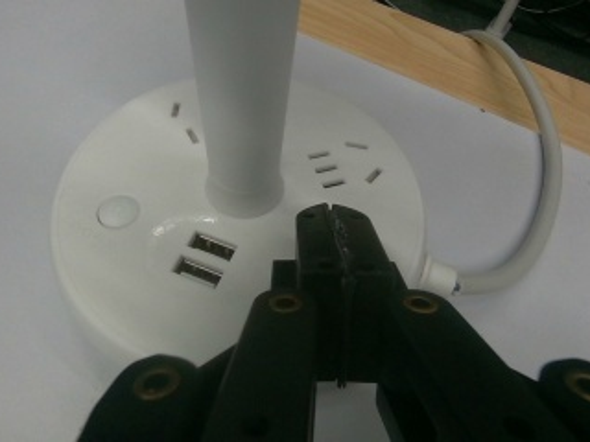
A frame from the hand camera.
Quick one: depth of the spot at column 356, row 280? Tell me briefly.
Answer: 7.5cm.
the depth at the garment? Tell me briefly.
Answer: The camera can't see the garment from here.
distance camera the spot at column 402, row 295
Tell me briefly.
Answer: Estimated at 7.5cm.
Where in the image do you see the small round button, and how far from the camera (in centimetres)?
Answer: column 117, row 212, 11.7cm
